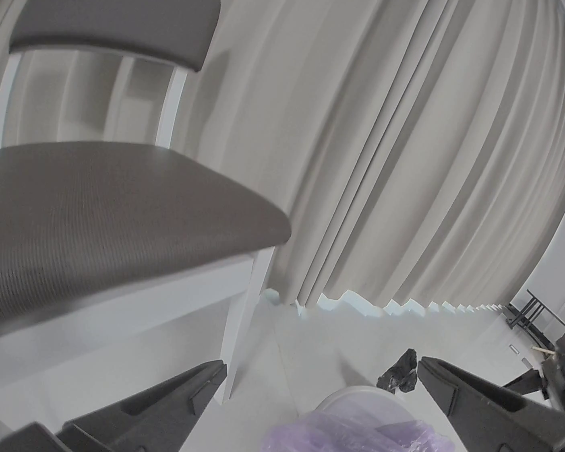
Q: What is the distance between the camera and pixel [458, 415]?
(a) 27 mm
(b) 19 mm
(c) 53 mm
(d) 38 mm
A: d
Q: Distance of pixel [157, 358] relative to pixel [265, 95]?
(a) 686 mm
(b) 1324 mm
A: a
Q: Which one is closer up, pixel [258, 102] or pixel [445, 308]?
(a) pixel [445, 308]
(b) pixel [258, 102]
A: b
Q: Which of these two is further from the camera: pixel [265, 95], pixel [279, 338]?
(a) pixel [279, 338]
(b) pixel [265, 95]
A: a
